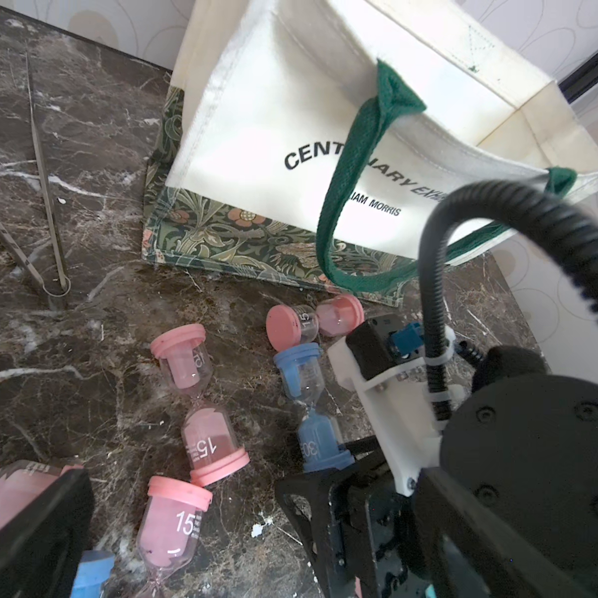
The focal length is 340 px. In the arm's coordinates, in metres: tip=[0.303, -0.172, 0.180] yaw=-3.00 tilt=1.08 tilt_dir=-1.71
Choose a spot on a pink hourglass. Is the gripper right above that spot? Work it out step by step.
Pink hourglass: pixel (218, 455)
Where the gripper would land: (143, 502)
Offset right in the image: about 0.043 m
Offset up in the image: about 0.026 m
Image right, in the arm's axes = (cos(yaw), sin(yaw)) = (cos(-3.00), sin(-3.00)) = (-0.990, -0.141)
Image up, in the arm's axes = (-sin(yaw), cos(yaw)) = (0.141, -0.990)
Move = offset right * image right + offset up * image up = 0.043 * (-0.990, -0.141) + 0.026 * (0.141, -0.990) = (-0.039, -0.032) m
Goal = tip + move = (0.303, -0.172) + (-0.039, -0.032) = (0.264, -0.204) m
Length of the move = sqrt((-0.039)^2 + (-0.032)^2) = 0.050 m
Lined up (within 0.02 m)? 0.050 >= 0.02, so no
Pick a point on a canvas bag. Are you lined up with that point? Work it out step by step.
Canvas bag: pixel (291, 71)
Where the gripper would land: (143, 502)
Offset right in the image: about 0.016 m
Offset up in the image: about 0.191 m
Image right, in the arm's axes = (cos(yaw), sin(yaw)) = (cos(-3.00), sin(-3.00)) = (-0.990, -0.141)
Image up, in the arm's axes = (-sin(yaw), cos(yaw)) = (0.141, -0.990)
Move = offset right * image right + offset up * image up = 0.016 * (-0.990, -0.141) + 0.191 * (0.141, -0.990) = (0.011, -0.191) m
Goal = tip + move = (0.303, -0.172) + (0.011, -0.191) = (0.314, -0.363) m
Length of the move = sqrt(0.011^2 + (-0.191)^2) = 0.191 m
Lined up (within 0.02 m)? 0.191 >= 0.02, so no
